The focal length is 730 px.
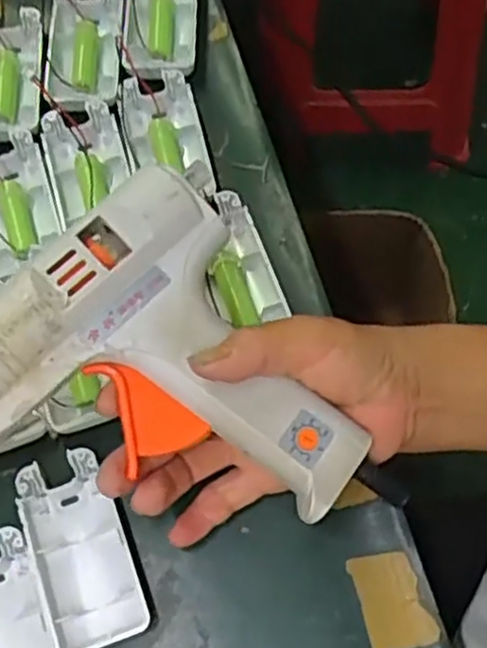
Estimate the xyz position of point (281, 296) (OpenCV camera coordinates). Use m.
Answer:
(0.020, -0.014, 0.389)

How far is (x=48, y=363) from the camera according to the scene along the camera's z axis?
297 millimetres

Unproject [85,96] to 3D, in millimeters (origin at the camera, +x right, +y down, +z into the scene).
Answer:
(-93, -133, 444)

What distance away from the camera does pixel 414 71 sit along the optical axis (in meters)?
1.624

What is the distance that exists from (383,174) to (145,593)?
39.99 inches

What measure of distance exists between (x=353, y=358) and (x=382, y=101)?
3.026 ft

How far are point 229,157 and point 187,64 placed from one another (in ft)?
0.203

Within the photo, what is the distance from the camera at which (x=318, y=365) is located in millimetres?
312

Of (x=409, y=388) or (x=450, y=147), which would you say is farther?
(x=450, y=147)

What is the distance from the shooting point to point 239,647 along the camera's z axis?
33.4 cm

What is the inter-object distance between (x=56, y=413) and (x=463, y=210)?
1.052 m

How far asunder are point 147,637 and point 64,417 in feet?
0.387

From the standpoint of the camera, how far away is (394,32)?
1491 mm

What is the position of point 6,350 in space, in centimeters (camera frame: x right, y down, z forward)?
(-9.3, 1.1, 28.8)

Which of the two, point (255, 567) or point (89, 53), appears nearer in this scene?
point (255, 567)

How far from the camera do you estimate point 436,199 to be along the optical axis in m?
1.268

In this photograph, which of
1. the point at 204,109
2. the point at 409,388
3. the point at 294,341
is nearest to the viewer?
the point at 294,341

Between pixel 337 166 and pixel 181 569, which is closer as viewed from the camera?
pixel 181 569

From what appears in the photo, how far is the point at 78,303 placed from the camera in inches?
11.83

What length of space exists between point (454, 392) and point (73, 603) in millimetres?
211

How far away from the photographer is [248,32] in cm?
104.9

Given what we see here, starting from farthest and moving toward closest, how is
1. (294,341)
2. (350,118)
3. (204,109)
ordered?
(350,118), (204,109), (294,341)

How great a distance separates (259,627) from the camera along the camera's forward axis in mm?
337
